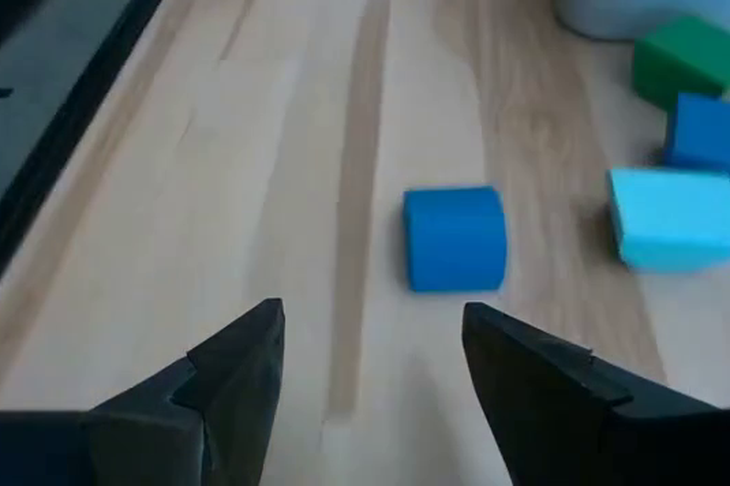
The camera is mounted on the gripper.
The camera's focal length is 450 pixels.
<question>When the gripper slides sideways to push the small bright-blue block near 715,142, which side of the gripper trails, left or right, from the camera's view?</question>
<answer>left</answer>
<question>Scanning the image left to right, which of the blue block near 455,217 or the small bright-blue block near 715,142 would the arm reach last?</question>
<answer>the small bright-blue block</answer>
<question>In pixel coordinates where y counts downward from the top row, which of the blue block near 455,217 or the small bright-blue block near 715,142 has the smaller y value?</question>
<answer>the small bright-blue block</answer>
